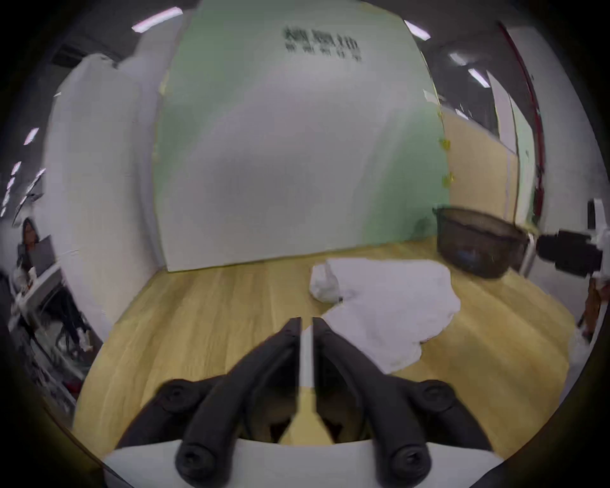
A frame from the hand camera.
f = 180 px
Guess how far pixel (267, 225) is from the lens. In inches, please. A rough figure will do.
about 20 in

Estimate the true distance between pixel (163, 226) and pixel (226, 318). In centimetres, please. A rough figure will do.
about 36 cm

